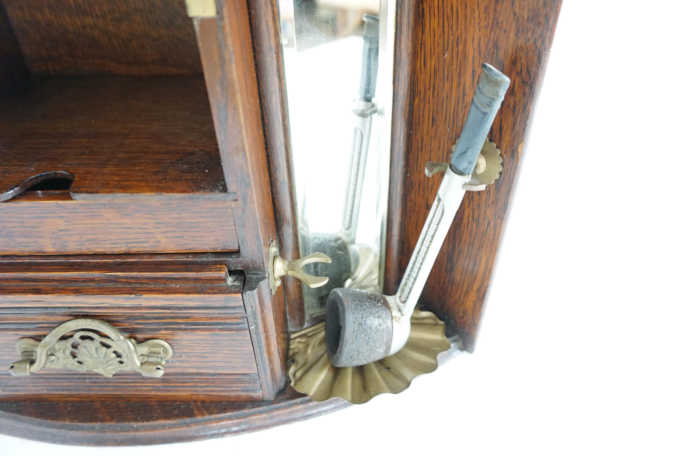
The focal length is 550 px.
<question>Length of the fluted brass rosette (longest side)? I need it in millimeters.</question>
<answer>About 86 millimetres</answer>
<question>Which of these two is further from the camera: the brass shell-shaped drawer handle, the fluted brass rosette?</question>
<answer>The fluted brass rosette</answer>
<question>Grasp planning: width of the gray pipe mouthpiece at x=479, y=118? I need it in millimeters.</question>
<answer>About 10 millimetres</answer>
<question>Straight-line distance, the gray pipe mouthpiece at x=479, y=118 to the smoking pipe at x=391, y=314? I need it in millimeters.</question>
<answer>About 116 millimetres</answer>
